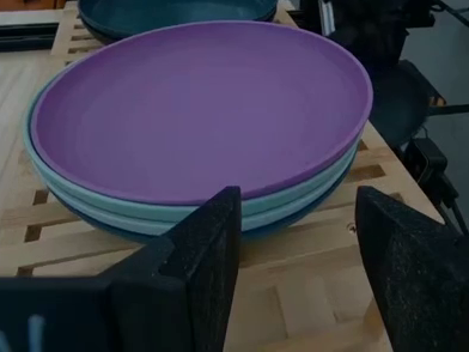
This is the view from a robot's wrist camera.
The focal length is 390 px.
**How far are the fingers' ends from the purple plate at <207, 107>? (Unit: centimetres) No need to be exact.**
17

